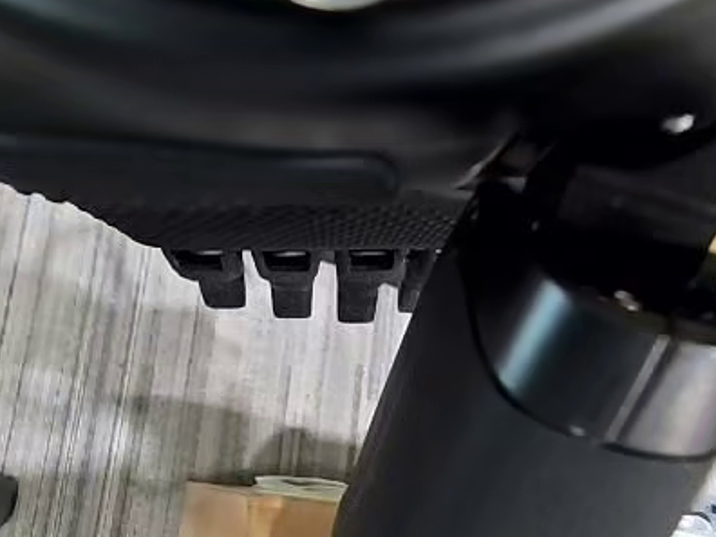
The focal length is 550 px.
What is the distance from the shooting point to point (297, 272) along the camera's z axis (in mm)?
159

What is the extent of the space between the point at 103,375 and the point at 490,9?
58.7cm

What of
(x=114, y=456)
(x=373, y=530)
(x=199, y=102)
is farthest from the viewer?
(x=114, y=456)

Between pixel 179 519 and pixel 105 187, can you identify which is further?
pixel 179 519

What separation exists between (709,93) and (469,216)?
0.025 metres

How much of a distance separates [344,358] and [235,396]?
6.09 inches

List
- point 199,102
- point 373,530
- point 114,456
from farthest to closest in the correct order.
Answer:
point 114,456, point 373,530, point 199,102

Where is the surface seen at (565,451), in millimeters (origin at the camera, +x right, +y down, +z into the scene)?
(24, 21, 61)

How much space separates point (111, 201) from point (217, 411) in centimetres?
57.1

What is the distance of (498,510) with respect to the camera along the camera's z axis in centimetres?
6.4

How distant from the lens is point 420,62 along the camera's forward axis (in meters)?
0.049

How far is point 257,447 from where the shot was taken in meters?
0.612

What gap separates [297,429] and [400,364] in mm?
600

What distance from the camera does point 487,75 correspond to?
0.165 ft

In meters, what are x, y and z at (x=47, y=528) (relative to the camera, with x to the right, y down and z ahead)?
(-0.302, 0.253, 0.491)

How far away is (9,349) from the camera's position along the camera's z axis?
51.5 centimetres

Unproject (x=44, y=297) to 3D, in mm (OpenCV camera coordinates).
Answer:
(-314, 30, 541)

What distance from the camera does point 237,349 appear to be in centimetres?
62.8

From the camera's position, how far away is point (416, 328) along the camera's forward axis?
0.072 metres

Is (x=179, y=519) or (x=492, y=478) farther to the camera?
(x=179, y=519)

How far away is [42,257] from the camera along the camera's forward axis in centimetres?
55.0
